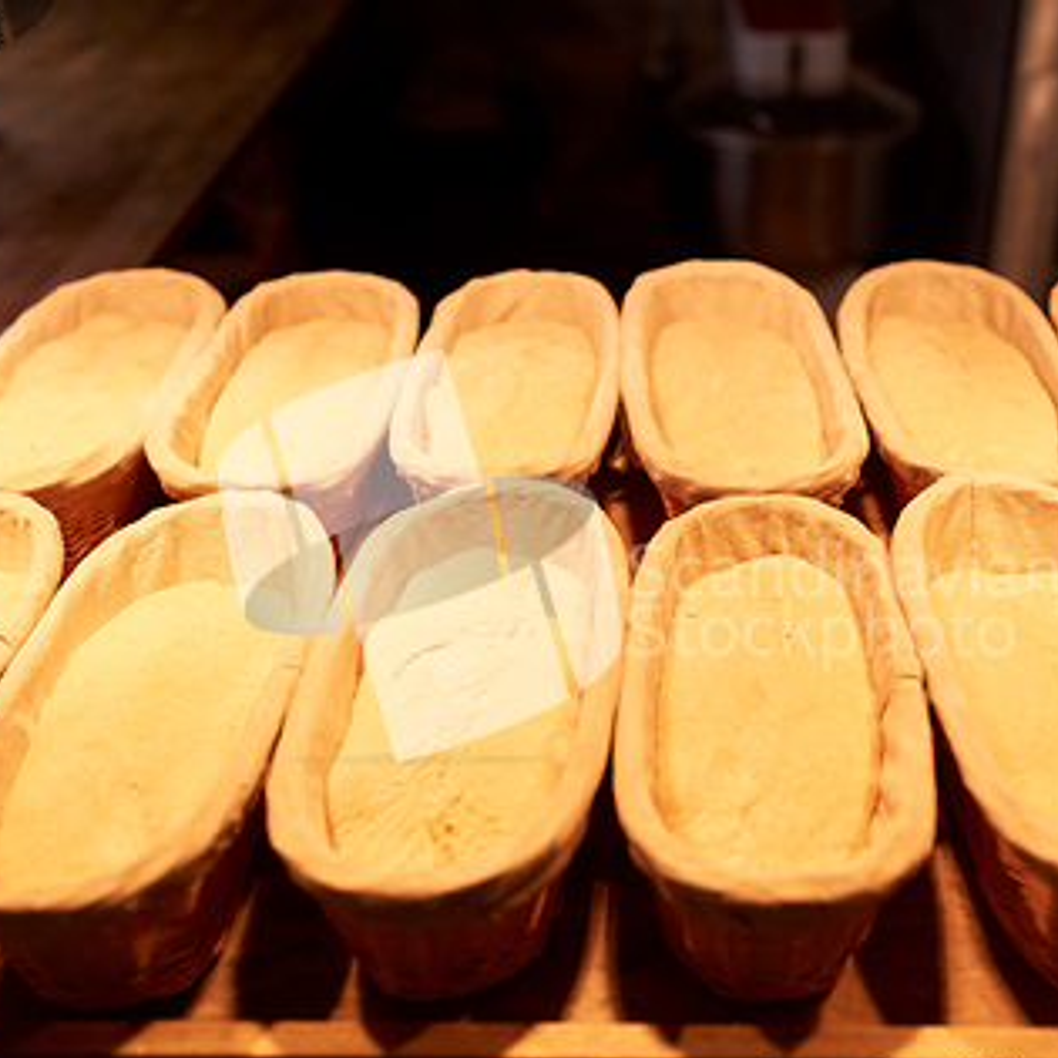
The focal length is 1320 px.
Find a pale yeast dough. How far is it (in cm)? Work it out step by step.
Pixel: (468, 770)
Edges: (391, 868), (529, 562)
Size in pixels = sqrt((529 - 391)^2 + (868 - 562)^2) = 336 px
Physical size: about 16.9 cm
Depth = focal length * physical size / size in pixels = 1320 * 16.9 / 336 = 66.4 cm
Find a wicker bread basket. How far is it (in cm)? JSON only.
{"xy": [1016, 841], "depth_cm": 59.7}
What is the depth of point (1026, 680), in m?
0.72
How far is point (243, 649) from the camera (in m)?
0.75
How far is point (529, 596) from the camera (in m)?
0.80
